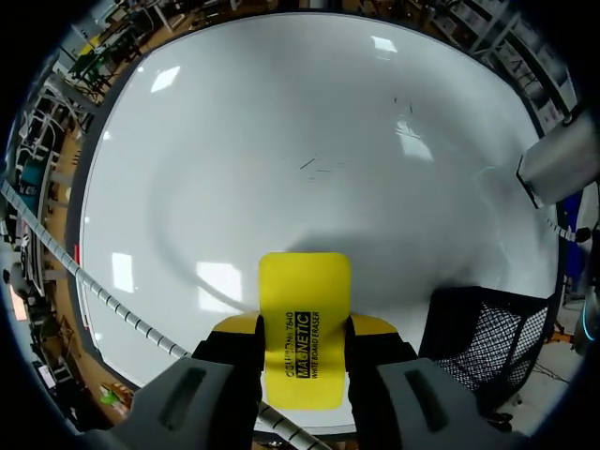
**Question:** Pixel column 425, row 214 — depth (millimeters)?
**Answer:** 144 mm

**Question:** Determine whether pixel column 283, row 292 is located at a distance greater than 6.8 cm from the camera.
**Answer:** yes

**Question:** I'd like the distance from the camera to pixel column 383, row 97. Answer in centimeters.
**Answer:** 15.6 cm

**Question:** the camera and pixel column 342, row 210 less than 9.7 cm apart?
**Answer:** no

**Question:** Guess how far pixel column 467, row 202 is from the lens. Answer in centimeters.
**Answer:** 14.4 cm

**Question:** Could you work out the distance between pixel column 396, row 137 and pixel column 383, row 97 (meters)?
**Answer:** 0.050 m

